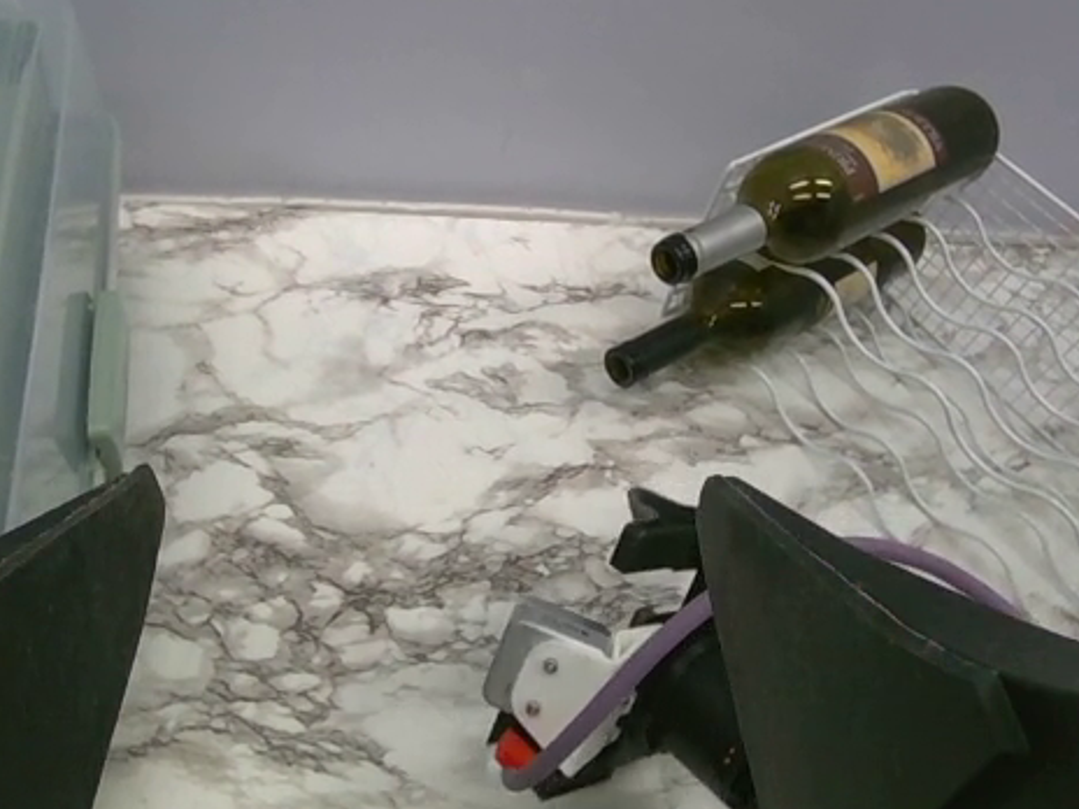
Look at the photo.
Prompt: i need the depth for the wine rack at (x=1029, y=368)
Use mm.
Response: 728

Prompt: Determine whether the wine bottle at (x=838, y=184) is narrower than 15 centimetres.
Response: Yes

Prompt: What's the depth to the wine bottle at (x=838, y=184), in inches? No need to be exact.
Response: 21

